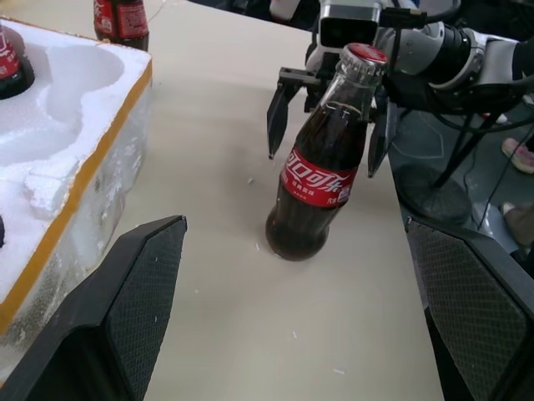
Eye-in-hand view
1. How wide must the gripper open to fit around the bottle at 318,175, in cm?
approximately 4.6 cm
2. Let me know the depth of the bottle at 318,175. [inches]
approximately 8.8 in
